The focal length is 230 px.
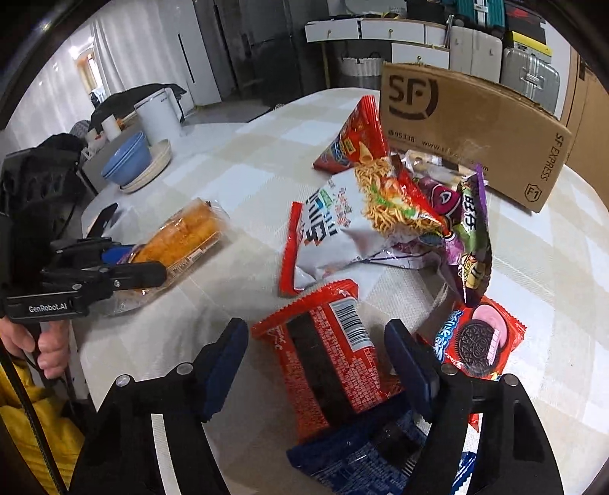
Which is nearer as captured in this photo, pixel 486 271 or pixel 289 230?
pixel 486 271

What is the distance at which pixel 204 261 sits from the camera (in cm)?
17.9

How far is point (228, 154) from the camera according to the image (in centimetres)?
30.1

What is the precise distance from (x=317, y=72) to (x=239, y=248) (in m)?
2.391

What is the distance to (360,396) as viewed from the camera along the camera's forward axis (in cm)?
9.6

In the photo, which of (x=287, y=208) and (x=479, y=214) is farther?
(x=287, y=208)

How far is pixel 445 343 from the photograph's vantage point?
0.326 ft

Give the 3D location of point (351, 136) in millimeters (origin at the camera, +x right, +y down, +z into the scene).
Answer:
(28, -98, 160)

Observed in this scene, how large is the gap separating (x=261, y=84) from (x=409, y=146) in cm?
267.0

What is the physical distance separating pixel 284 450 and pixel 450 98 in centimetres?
29.2

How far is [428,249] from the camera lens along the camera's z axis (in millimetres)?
130

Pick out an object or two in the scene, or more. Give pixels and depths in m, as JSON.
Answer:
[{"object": "dark blue pack", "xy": [354, 457], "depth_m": 0.077}, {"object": "cake bar", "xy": [183, 236], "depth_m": 0.164}, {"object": "open SF cardboard box", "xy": [468, 126], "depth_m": 0.155}, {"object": "red wafer pack", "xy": [327, 354], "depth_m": 0.107}]

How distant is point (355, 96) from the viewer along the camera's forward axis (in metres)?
0.394

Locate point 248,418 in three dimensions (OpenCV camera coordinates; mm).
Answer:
(-38, 88, 109)

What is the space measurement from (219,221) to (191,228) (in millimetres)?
24

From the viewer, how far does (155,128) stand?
68.7 centimetres

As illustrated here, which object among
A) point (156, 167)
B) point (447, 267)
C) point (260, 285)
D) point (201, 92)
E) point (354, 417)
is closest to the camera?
point (354, 417)

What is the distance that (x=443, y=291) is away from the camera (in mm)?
134
